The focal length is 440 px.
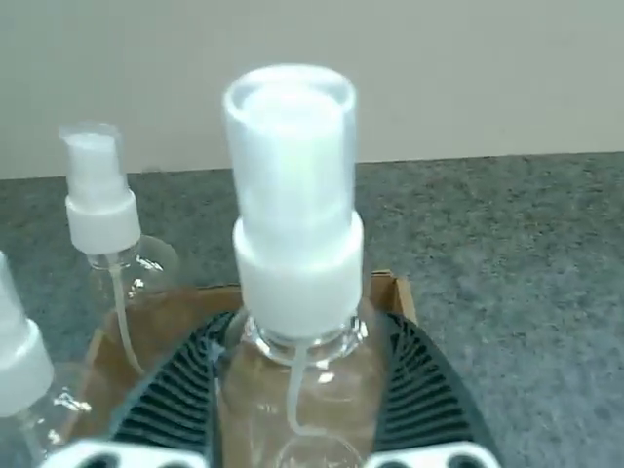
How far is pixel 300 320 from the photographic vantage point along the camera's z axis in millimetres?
92

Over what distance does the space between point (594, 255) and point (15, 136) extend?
0.439 meters

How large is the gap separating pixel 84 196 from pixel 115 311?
5.4 centimetres

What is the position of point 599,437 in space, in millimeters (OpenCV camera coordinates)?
(121, 89, 193)

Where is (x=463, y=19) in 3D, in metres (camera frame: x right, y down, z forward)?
(0.090, -0.138, 0.283)

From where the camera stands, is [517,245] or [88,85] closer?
[517,245]

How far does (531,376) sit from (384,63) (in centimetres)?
21.7

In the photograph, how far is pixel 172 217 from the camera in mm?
333

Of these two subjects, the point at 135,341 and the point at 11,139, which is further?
the point at 11,139

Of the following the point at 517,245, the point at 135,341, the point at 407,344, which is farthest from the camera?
the point at 517,245

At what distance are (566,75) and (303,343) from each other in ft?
0.988

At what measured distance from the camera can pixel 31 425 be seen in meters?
0.128

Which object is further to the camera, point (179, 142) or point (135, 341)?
point (179, 142)

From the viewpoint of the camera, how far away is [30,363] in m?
0.115

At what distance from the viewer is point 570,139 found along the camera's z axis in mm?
336

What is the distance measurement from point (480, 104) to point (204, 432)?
0.305 meters

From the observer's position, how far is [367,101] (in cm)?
32.5

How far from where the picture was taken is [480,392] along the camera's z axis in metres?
0.214

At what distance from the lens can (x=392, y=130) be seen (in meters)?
0.338

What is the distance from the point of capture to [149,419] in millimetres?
79

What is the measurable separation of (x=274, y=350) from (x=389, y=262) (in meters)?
0.188

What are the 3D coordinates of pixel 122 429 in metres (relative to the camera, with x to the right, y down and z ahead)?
(-0.034, 0.033, 0.076)

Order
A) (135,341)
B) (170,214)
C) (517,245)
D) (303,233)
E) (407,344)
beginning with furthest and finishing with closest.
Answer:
(170,214), (517,245), (135,341), (407,344), (303,233)
